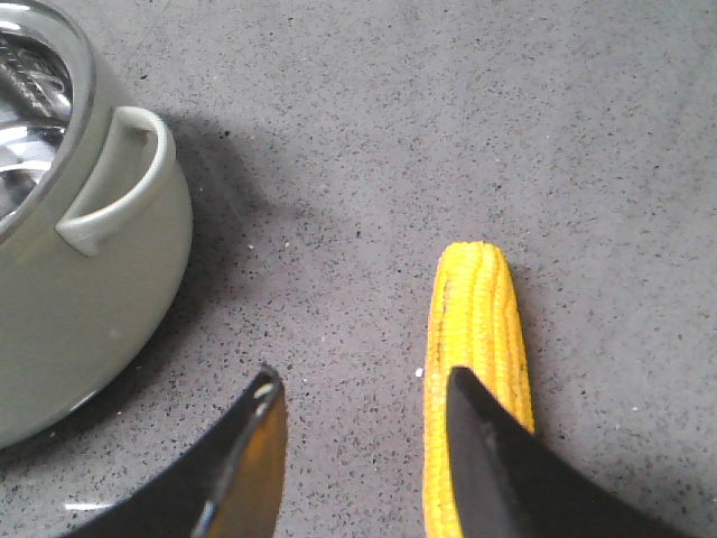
If the gripper is at the image centre, which way, right or left, must it move in the image to get away from the pot seen at (95,212)?
[a] right [b] left
a
If someone blew on the pot seen at (95,212) from the side facing the middle of the photo, which way would it drift in the image, right or left?
[a] left [b] right
a
